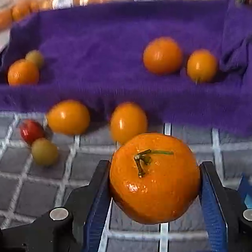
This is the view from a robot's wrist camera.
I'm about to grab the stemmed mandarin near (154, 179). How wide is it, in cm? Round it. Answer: 4 centimetres.
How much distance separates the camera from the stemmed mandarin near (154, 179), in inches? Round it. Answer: 4 inches.
